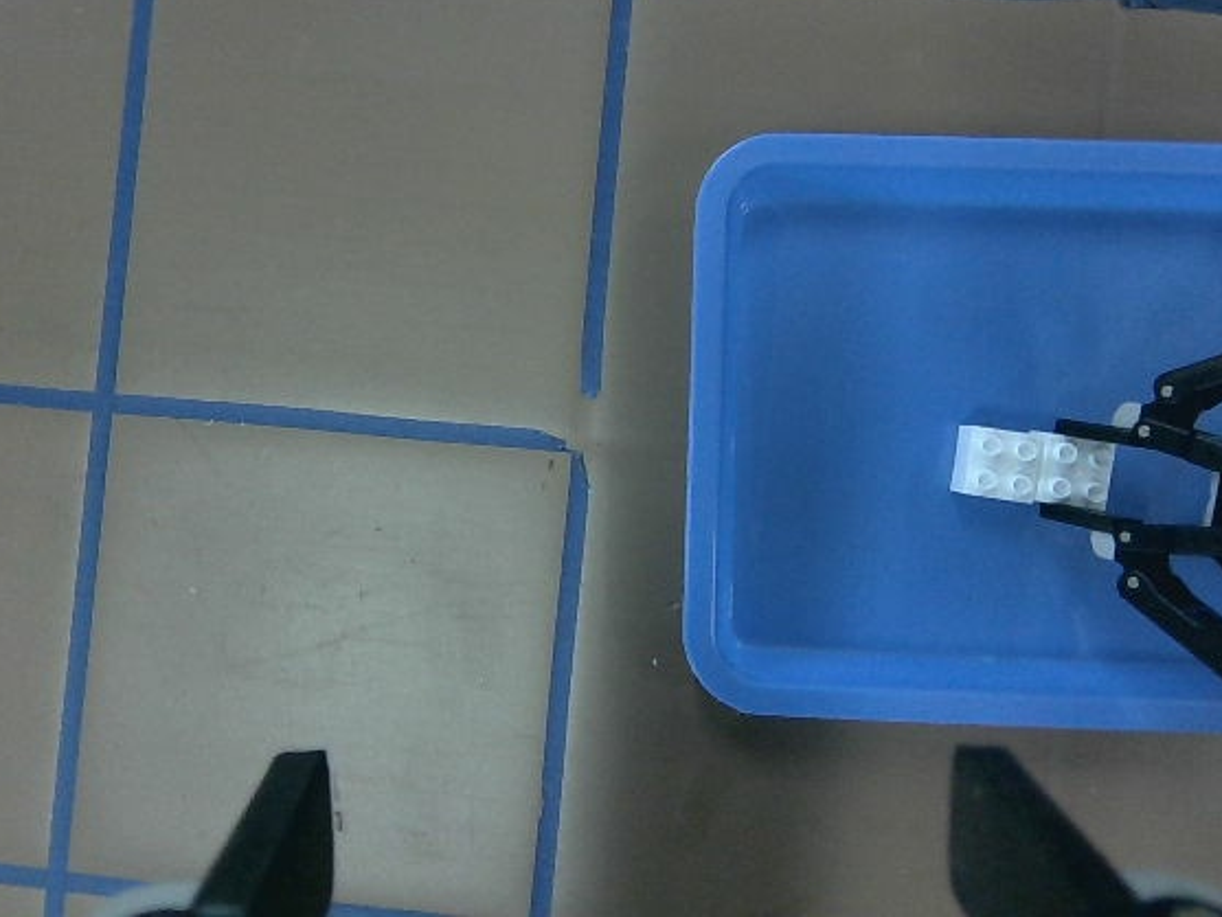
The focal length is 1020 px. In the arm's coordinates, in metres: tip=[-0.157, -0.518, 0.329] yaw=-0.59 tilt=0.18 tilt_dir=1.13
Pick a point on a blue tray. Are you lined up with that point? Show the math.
Blue tray: at (900, 290)
Going straight down, the gripper lands at: (619, 558)
Error right in the image: about 0.140 m
Error up in the image: about 0.127 m
Image right, in the arm's axes = (cos(yaw), sin(yaw)) = (cos(-0.59), sin(-0.59)) = (0.831, -0.556)
Image up, in the arm's axes = (-sin(yaw), cos(yaw)) = (0.556, 0.831)
Move = error right * image right + error up * image up = 0.140 * (0.831, -0.556) + 0.127 * (0.556, 0.831) = (0.187, 0.028) m
Goal = tip + move = (-0.157, -0.518) + (0.187, 0.028) = (0.030, -0.490) m
Length of the move = sqrt(0.187^2 + 0.028^2) = 0.189 m
Lined up (within 0.02 m)? 0.189 >= 0.02, so no
